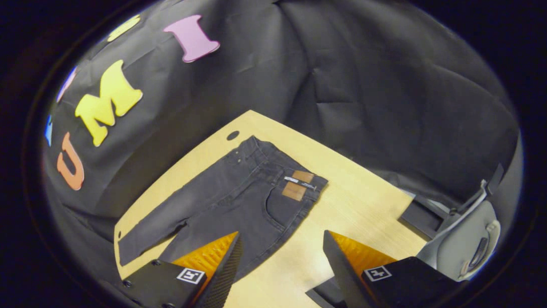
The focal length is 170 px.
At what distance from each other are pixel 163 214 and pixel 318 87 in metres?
0.918

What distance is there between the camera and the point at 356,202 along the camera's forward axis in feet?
0.665

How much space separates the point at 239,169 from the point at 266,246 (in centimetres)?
20.8

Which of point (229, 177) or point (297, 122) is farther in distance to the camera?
point (297, 122)

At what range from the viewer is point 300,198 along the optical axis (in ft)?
0.736

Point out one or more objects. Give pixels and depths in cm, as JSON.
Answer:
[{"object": "wooden table", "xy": [351, 210], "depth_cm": 19.6}, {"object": "black cloth wall", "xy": [361, 84], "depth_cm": 61.3}]

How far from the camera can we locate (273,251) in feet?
0.620

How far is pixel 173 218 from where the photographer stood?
0.319 m

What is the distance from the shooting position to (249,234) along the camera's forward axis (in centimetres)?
22.5

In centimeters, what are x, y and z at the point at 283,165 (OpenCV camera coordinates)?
(1.8, 2.3, 29.2)

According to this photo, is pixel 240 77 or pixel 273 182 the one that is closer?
pixel 273 182

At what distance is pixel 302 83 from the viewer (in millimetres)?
730

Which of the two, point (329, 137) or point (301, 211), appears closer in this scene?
point (301, 211)

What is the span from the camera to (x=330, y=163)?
0.284 m

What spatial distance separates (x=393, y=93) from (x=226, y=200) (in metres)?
0.776

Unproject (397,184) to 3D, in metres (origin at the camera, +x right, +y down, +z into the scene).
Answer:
(0.828, 0.210, 0.819)

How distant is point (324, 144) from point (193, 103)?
0.826m

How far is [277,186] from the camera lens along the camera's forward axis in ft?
0.874
